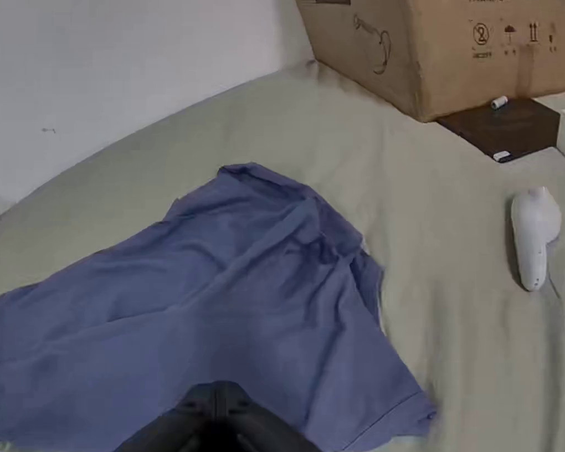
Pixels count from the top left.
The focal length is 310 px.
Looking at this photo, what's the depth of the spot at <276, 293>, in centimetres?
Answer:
Roughly 31.7 cm
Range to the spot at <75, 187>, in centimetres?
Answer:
Roughly 77.6 cm
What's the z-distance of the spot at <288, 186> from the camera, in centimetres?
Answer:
Roughly 41.9 cm
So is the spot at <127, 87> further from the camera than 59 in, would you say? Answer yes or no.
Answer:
No
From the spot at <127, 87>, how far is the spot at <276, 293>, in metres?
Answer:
Roughly 0.902 m
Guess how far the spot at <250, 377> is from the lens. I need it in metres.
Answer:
Roughly 0.255 m
